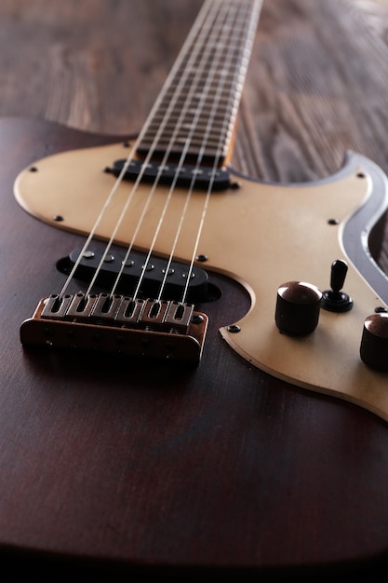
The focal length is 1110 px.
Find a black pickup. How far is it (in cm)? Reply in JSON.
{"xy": [140, 272], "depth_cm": 55.0}
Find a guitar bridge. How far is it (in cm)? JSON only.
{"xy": [117, 327], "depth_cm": 50.2}
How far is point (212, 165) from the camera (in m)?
0.683
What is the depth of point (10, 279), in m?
0.550
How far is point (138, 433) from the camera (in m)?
0.461
